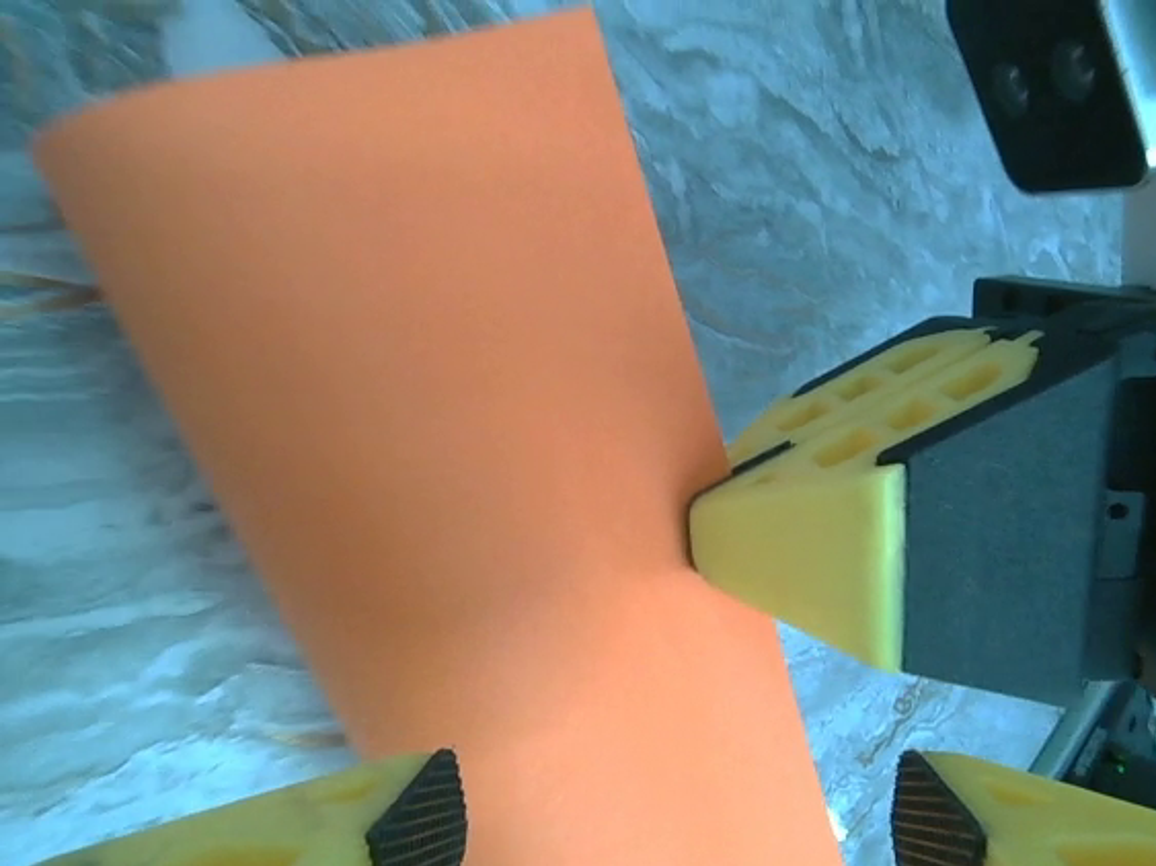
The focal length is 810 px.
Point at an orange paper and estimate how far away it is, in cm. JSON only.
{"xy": [380, 265], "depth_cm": 10.8}
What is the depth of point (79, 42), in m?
0.114
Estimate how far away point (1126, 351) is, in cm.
12.0
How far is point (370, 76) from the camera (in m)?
0.103
